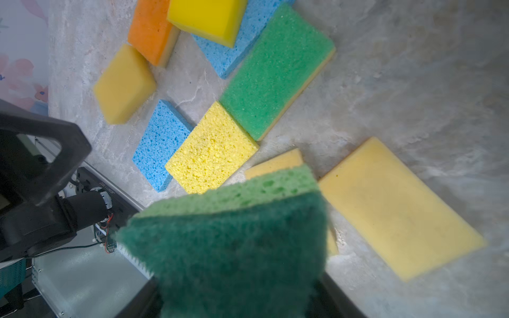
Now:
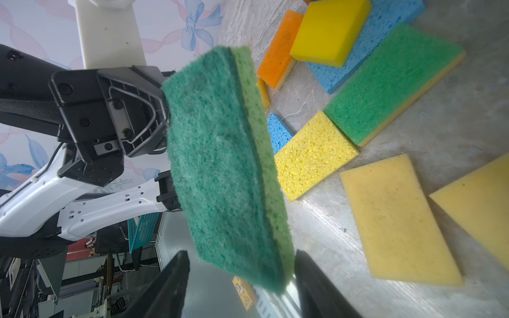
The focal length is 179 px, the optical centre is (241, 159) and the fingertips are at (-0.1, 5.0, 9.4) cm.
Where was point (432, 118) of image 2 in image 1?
[313, 111]
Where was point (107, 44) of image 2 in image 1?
out of view
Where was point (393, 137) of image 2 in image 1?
[286, 130]
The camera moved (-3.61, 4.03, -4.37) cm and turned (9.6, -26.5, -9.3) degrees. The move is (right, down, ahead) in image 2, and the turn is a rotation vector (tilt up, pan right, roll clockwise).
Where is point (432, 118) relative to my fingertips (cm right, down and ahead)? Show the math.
Same point in image 1: (313, 111)
Lens distortion: small
Without the rotation = (313, 111) rotated by (-9.6, 26.5, 9.3) degrees = (445, 155)
Parallax in y = 155 - 118 = 37 px
Pixels from centre = 155 - 159 = -4 px
Depth = (focal length * move down - pixels from centre * move ahead) / parallax = (179 * 4.03 - (-4) * (-4.37)) / 37 = (721.37 - 17.48) / 37 = 703.89 / 37 = 19.0 cm
Right of the camera: about 20.4 cm
Down from the camera: about -4.1 cm
From the fingertips = (right, down, depth) - fingertips = (20.4, -4.1, 19.0) - (-0.1, 5.0, 9.4) = (20.5, -9.1, 9.6) cm
Would closing now pinch that exact spot? no
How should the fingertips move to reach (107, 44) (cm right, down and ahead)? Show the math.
Same point in image 1: out of view, so can't triangulate
Depth: about 14.8 cm
Right of the camera: about -11.0 cm
Down from the camera: about -8.9 cm
From the fingertips = (right, down, depth) - fingertips = (-11.0, -8.9, 14.8) - (-0.1, 5.0, 9.4) = (-10.9, -13.9, 5.4) cm
Would closing now pinch that exact spot? no
